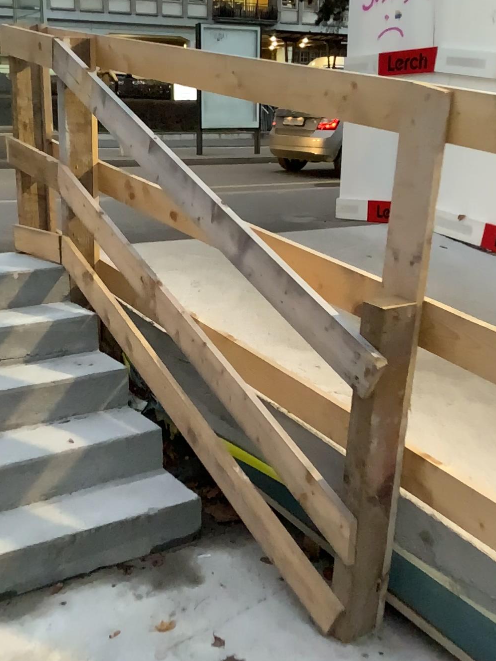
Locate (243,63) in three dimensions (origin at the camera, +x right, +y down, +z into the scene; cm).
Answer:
(-1, -85, 254)

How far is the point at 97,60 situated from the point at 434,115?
1628 millimetres

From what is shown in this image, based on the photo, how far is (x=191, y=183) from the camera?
257cm

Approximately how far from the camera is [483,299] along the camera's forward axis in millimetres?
3923

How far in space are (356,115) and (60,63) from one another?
155 centimetres

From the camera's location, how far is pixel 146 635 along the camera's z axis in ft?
7.57

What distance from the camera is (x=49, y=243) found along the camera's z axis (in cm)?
384

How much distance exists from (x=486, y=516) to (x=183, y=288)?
6.48ft

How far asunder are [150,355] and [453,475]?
4.48ft

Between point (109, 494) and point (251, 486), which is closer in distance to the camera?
point (251, 486)

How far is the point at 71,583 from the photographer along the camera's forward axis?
8.35 feet

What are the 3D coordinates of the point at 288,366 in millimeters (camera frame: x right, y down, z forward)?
(143, 128, 2824)

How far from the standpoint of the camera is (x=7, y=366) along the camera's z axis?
307 cm

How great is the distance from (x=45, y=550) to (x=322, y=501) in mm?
941

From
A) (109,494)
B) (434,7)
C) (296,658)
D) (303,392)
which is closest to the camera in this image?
(296,658)

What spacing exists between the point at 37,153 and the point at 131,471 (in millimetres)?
1734

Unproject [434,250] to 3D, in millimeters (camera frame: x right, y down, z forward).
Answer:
(1058, -453, 4576)

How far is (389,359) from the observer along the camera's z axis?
6.65 feet

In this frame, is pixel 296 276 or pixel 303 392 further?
pixel 303 392

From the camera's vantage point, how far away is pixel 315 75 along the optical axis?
7.44ft

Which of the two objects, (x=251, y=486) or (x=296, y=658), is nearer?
(x=296, y=658)

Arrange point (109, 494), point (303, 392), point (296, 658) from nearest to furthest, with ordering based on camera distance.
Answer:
point (296, 658) < point (303, 392) < point (109, 494)

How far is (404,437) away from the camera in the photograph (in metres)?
2.49
